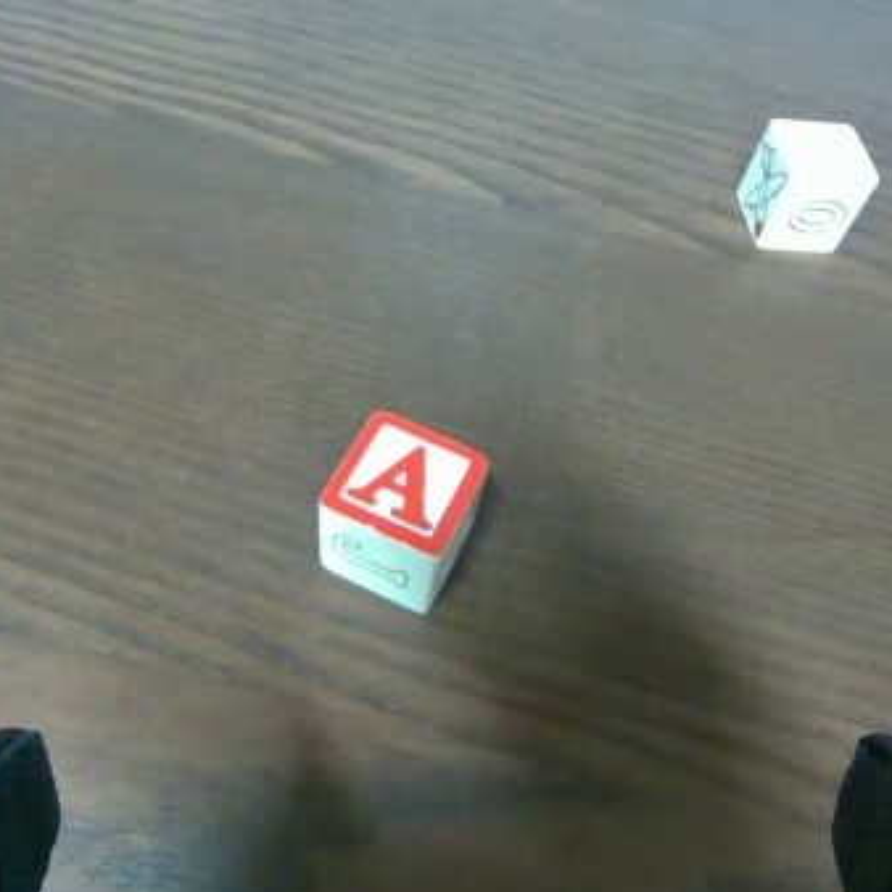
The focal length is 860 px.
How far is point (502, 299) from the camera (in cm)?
26.6
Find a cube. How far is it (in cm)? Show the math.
Location: (399, 497)
Edges: (359, 585), (435, 434)
Span in the image = sqrt((435 - 359)**2 + (585 - 434)**2) = 169 px
Physical span ~ 4.0 cm
Depth = focal length * physical span / span in the image = 860 * 4.0 / 169 = 20.4 cm
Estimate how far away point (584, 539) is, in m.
0.223
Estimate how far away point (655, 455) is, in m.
0.240
